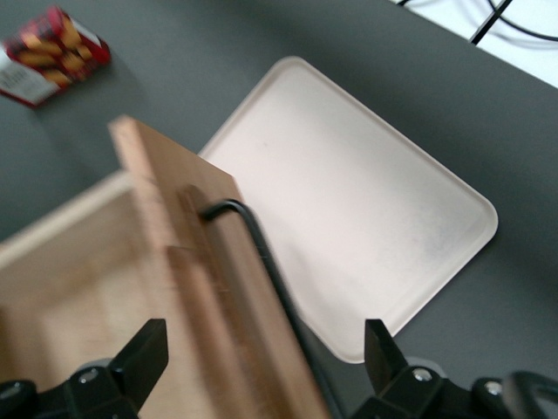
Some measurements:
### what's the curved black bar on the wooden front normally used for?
pulling the drawer open or shut

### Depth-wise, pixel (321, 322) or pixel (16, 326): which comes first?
pixel (16, 326)

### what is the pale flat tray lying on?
a dark grey surface

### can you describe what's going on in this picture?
a wooden drawer with a black handle sits open on a dark grey surface, with a pale rounded tray beside it. a small red packet with a picture of snacks on it is off in the top left corner. black gripper parts poke in along the bottom edge.

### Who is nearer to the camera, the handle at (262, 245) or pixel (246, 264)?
the handle at (262, 245)

